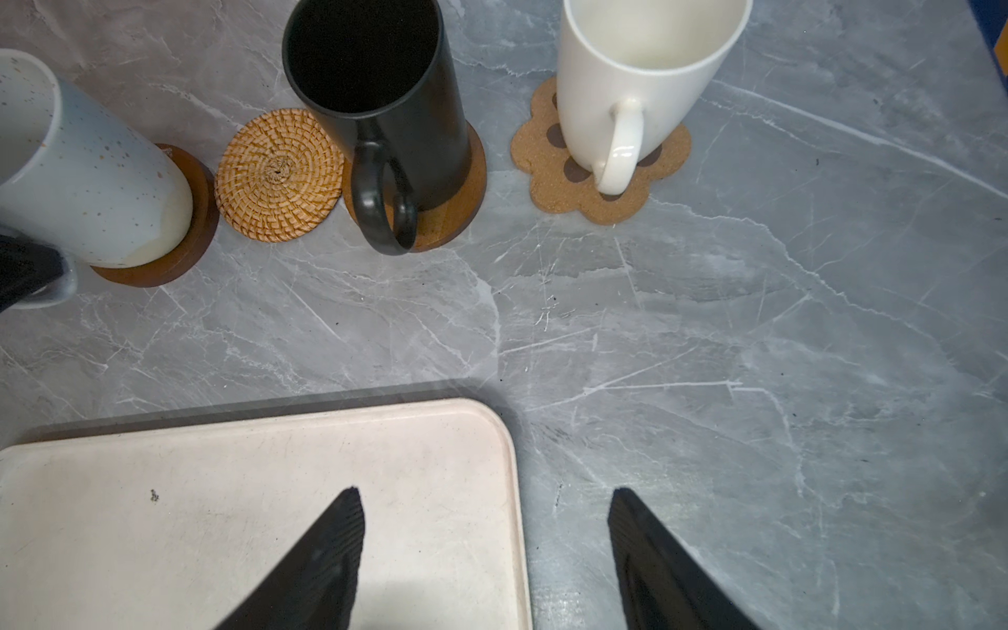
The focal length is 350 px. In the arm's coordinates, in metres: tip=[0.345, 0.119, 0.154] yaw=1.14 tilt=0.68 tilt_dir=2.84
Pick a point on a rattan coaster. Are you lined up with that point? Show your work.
Rattan coaster: pixel (278, 187)
Where the gripper would land if it went straight down: (517, 438)
Gap right in the picture ≈ -0.185 m
Gap up in the picture ≈ 0.173 m
Picture right, in the arm's axes = (cos(yaw), sin(yaw)) = (cos(1.14), sin(1.14)) = (0.418, 0.909)
Picture up, in the arm's axes = (-sin(yaw), cos(yaw)) = (-0.909, 0.418)
Move = gap right × picture right + gap up × picture up = -0.185 × (0.418, 0.909) + 0.173 × (-0.909, 0.418) = (-0.235, -0.096) m
Target = tip + move = (0.345, 0.119) + (-0.235, -0.096) = (0.110, 0.023) m
Length of the move = √((-0.235)² + (-0.096)²) = 0.254 m
Lined up (within 0.02 m)? 0.254 ≥ 0.02, so no
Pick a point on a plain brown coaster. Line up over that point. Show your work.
Plain brown coaster: pixel (562, 187)
Where the gripper would land if it went straight down: (517, 438)
Gap right in the picture ≈ 0.034 m
Gap up in the picture ≈ 0.163 m
Picture right, in the arm's axes = (cos(yaw), sin(yaw)) = (cos(1.14), sin(1.14)) = (0.418, 0.909)
Picture up, in the arm's axes = (-sin(yaw), cos(yaw)) = (-0.909, 0.418)
Move = gap right × picture right + gap up × picture up = 0.034 × (0.418, 0.909) + 0.163 × (-0.909, 0.418) = (-0.134, 0.099) m
Target = tip + move = (0.345, 0.119) + (-0.134, 0.099) = (0.211, 0.218) m
Length of the move = √((-0.134)² + 0.099²) = 0.167 m
Lined up before the move (within 0.02 m)? 0.167 ≥ 0.02, so no
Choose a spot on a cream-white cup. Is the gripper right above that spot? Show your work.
Cream-white cup: pixel (617, 31)
Where the gripper would land if it went straight down: (517, 438)
Gap right in the picture ≈ 0.063 m
Gap up in the picture ≈ 0.218 m
Picture right, in the arm's axes = (cos(yaw), sin(yaw)) = (cos(1.14), sin(1.14)) = (0.418, 0.909)
Picture up, in the arm's axes = (-sin(yaw), cos(yaw)) = (-0.909, 0.418)
Move = gap right × picture right + gap up × picture up = 0.063 × (0.418, 0.909) + 0.218 × (-0.909, 0.418) = (-0.172, 0.148) m
Target = tip + move = (0.345, 0.119) + (-0.172, 0.148) = (0.173, 0.267) m
Length of the move = √((-0.172)² + 0.148²) = 0.227 m
Lined up (within 0.02 m)? 0.227 ≥ 0.02, so no
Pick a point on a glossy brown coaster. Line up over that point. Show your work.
Glossy brown coaster: pixel (163, 270)
Where the gripper would land if it went straight down: (517, 438)
Gap right in the picture ≈ -0.266 m
Gap up in the picture ≈ 0.110 m
Picture right, in the arm's axes = (cos(yaw), sin(yaw)) = (cos(1.14), sin(1.14)) = (0.418, 0.909)
Picture up, in the arm's axes = (-sin(yaw), cos(yaw)) = (-0.909, 0.418)
Move = gap right × picture right + gap up × picture up = -0.266 × (0.418, 0.909) + 0.110 × (-0.909, 0.418) = (-0.211, -0.196) m
Target = tip + move = (0.345, 0.119) + (-0.211, -0.196) = (0.134, -0.077) m
Length of the move = √((-0.211)² + (-0.196)²) = 0.288 m
Lined up before the move (within 0.02 m)? 0.288 ≥ 0.02, so no
